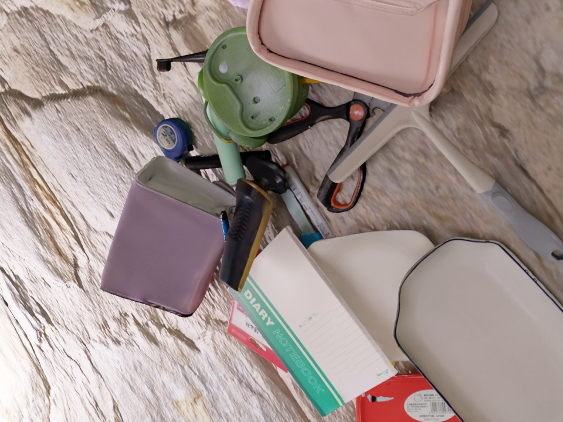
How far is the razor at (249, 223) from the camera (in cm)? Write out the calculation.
Edge pixels: (272, 161), (219, 279)
True span across the line of sight: about 15.7 cm
Span in pixels = sqrt((272 - 219)^2 + (279 - 161)^2) = 129 px
Focal length: about 540 px
Distance = focal length * true span / span in pixels = 540 * 15.7 / 129 = 65.7 cm
